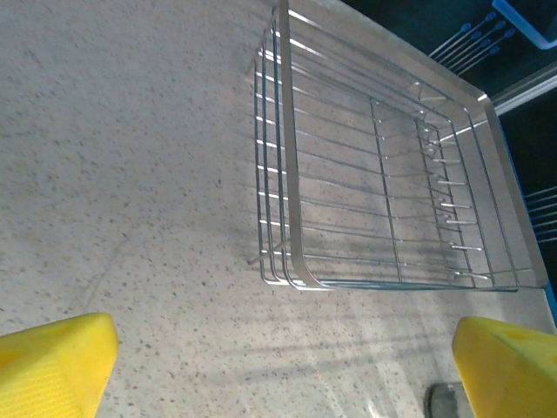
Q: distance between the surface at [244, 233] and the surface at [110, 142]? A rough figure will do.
Approx. 15 cm
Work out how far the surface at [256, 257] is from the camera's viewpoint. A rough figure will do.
Approx. 35 cm
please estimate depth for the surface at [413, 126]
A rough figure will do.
Approx. 60 cm
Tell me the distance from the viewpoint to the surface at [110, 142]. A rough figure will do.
Approx. 30 cm
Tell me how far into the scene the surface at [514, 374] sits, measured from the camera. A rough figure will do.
Approx. 7 cm
